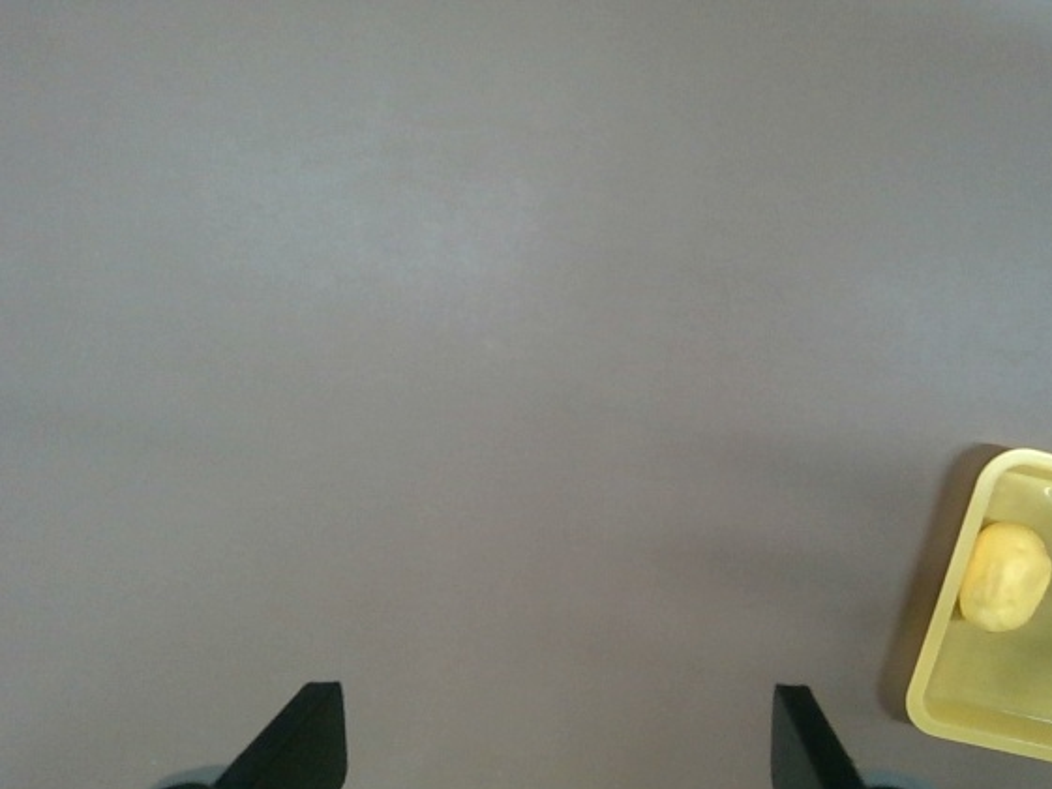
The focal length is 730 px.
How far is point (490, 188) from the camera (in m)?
0.584
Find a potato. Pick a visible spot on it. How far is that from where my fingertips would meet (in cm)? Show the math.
Where the fingertips would meet: at (560, 732), depth ≈ 16.4 cm
Potato: at (1007, 576), depth ≈ 58.8 cm
Ahead = object depth - fingertip depth = 58.8 - 16.4 = 42.4 cm
Right of the fingertips ≈ 33.8 cm
Down from the fingertips ≈ 3.4 cm
Distance = √(ahead² + right² + down²) = √(42.4² + 33.8² + 3.4²) = 54.3 cm
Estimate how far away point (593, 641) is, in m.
0.646
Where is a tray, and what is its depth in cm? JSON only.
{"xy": [938, 656], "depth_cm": 64.2}
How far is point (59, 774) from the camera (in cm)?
68.5
